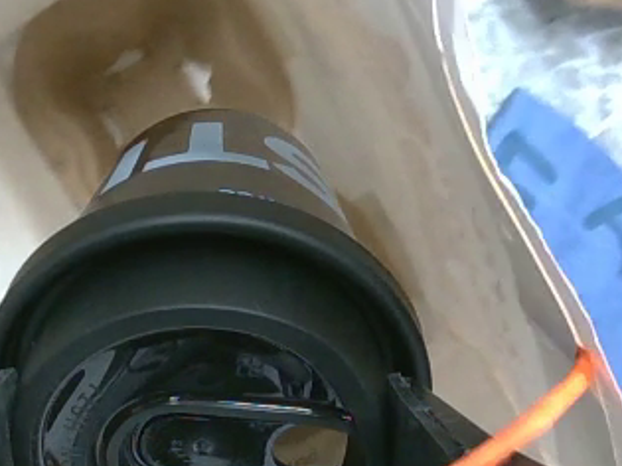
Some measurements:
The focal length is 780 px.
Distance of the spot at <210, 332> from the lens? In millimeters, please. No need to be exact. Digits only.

127

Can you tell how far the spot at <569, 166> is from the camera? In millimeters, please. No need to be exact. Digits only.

476

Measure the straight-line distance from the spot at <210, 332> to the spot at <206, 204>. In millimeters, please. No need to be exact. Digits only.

22

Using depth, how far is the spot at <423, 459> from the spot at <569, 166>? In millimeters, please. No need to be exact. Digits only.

388

